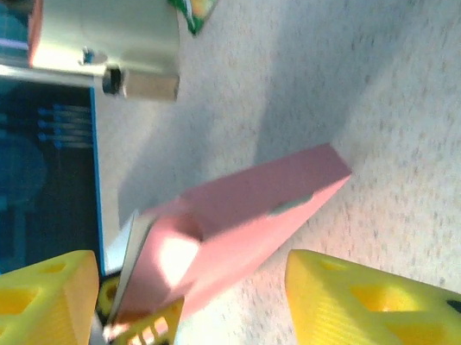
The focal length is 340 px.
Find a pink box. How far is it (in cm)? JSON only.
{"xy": [211, 237], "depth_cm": 16.4}
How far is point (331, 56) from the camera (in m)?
0.283
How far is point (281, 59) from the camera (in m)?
0.334
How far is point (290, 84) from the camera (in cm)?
32.2
